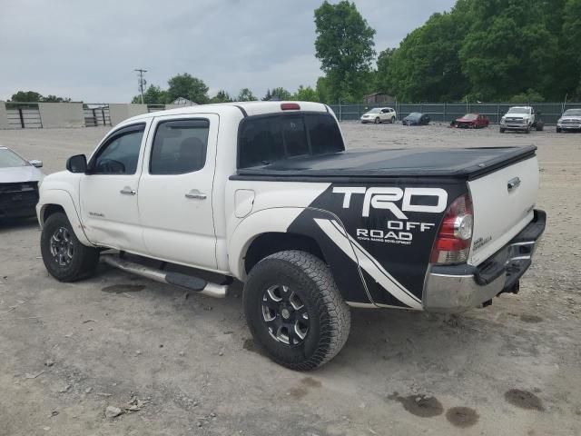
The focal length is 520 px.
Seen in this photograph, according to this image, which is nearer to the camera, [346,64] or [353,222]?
[353,222]

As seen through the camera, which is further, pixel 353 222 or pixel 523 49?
pixel 523 49

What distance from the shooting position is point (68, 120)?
48.2m

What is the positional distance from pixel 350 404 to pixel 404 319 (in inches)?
54.4

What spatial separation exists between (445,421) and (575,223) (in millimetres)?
5431

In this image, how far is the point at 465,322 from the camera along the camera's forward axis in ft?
14.4

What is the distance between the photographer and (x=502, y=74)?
51.4m

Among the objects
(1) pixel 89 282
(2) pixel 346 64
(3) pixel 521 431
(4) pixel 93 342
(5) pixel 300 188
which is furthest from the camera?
(2) pixel 346 64

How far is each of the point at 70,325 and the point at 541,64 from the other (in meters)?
55.5

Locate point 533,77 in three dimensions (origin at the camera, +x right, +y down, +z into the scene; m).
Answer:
(24.42, -14.11, 52.38)

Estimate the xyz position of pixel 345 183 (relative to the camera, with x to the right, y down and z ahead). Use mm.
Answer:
(349, -216, 3305)

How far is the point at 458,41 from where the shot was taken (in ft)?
212

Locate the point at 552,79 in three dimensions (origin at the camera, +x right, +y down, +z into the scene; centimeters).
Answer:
(2618, -1384, 5206)

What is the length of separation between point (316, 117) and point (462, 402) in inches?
112

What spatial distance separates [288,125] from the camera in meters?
4.61

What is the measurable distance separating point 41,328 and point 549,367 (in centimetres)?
414

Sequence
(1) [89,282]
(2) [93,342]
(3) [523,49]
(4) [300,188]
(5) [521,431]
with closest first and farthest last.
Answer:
(5) [521,431] < (4) [300,188] < (2) [93,342] < (1) [89,282] < (3) [523,49]

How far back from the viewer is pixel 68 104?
158ft

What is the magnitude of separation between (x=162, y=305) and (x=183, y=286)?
0.79 m

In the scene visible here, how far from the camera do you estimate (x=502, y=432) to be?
9.81 ft

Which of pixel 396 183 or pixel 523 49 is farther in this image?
pixel 523 49

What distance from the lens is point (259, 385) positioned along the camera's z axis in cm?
360

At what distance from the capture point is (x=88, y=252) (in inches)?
222
